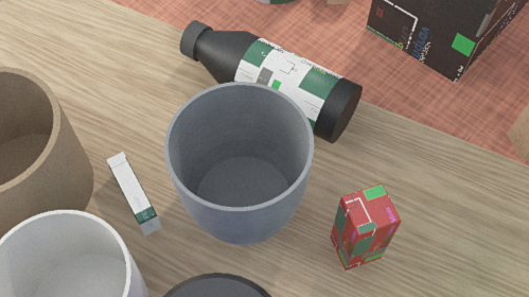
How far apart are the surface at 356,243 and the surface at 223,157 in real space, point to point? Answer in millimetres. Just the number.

133

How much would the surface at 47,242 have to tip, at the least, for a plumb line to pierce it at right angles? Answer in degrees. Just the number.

88

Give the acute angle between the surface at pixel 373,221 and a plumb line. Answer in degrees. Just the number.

90

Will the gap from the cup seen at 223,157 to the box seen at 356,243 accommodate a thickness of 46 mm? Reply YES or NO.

NO

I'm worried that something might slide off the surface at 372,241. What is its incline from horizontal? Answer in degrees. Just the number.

90

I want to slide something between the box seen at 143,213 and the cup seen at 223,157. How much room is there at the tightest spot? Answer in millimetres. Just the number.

21

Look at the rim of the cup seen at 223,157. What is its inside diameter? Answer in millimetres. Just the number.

88

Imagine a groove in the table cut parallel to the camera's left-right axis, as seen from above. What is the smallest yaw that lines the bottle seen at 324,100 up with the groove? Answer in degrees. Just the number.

32

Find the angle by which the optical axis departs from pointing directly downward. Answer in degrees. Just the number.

31

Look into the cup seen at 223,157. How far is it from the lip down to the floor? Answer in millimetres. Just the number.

79

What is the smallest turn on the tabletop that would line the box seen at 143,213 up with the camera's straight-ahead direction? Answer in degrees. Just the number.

30

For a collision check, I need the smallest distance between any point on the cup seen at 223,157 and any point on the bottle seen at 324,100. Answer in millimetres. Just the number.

25

